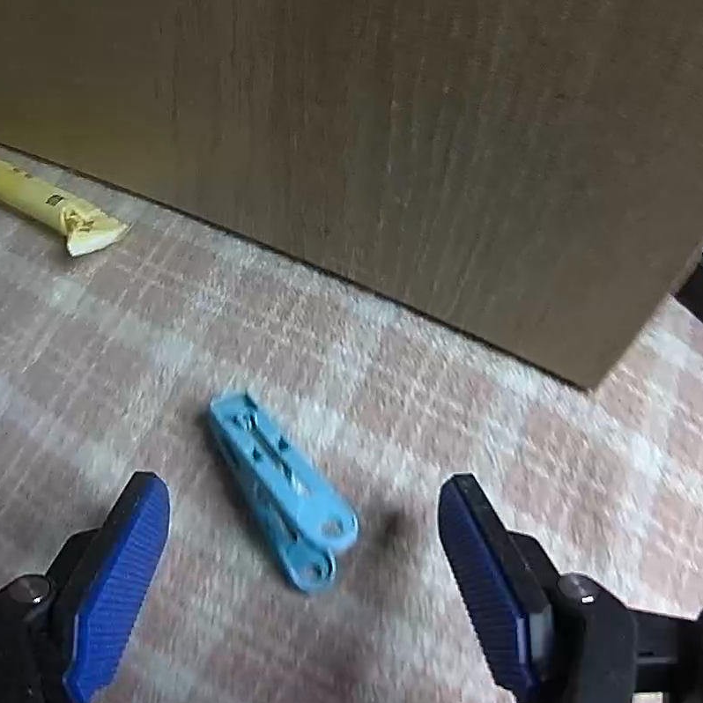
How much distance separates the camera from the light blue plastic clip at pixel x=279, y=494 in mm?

Around 118 mm

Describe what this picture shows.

A gripper with two blue-padded fingers is positioned around a light blue plastic clothespin on a plaid surface, with a brown wood-grain panel behind it and a yellow tube-like packet at the left.

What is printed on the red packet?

The packet is not red but yellow, and its small dark markings are too unclear to read.

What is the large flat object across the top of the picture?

It is a brown panel with a wood-grain look.

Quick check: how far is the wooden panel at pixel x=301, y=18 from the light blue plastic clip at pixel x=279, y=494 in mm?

Around 108 mm

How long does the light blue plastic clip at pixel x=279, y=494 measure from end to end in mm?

Around 55 mm

